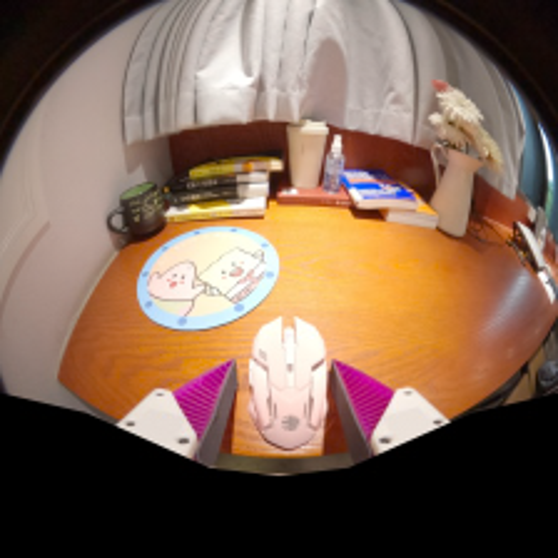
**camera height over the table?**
It's 20.5 cm up.

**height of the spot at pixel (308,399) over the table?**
It's 3.7 cm up.

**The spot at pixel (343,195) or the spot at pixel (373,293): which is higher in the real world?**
It's the spot at pixel (343,195).

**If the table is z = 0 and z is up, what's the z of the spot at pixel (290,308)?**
It's 0.0 cm up.

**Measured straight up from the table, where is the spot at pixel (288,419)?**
It's 3.2 cm up.

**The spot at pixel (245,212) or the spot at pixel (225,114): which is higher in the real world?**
It's the spot at pixel (225,114).

